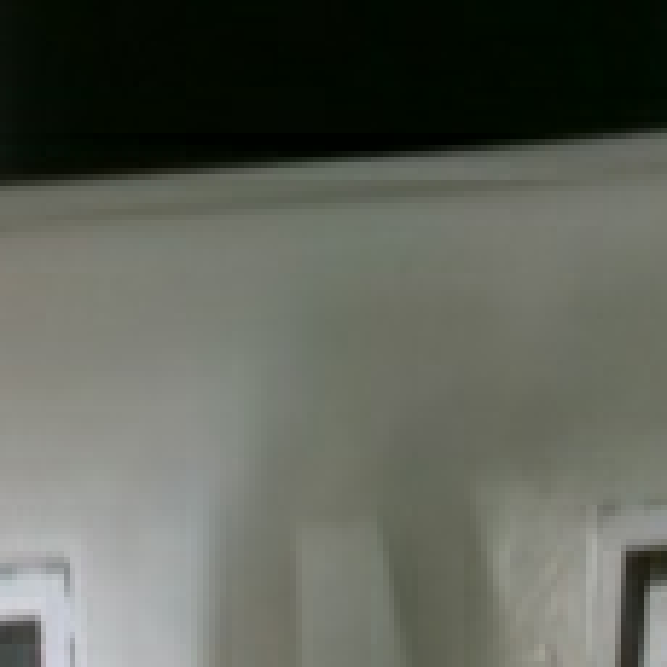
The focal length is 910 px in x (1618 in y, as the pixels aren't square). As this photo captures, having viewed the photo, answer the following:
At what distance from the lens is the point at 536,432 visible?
0.078 meters

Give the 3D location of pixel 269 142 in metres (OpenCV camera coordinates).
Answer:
(-0.009, -0.015, 0.124)

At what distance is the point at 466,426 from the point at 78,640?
35mm

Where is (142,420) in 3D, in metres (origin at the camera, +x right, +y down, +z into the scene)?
(-0.016, 0.004, 0.075)

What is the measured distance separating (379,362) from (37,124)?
0.063m

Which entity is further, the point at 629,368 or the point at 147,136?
the point at 147,136

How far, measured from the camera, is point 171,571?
7.7 centimetres

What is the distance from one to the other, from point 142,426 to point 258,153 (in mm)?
52

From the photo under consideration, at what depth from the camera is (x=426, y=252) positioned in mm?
75

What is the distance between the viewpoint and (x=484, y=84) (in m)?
0.126

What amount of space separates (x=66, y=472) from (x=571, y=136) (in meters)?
0.080

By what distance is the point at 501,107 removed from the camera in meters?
0.127

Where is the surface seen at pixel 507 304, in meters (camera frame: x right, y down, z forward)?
(0.014, -0.001, 0.076)

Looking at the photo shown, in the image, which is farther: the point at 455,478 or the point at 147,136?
the point at 147,136

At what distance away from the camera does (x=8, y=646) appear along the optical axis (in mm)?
77

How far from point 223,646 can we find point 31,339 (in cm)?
2.2

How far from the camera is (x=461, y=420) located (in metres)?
0.077

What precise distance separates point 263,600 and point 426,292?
0.020 meters

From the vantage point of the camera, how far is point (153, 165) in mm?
122

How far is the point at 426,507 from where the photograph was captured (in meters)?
0.078
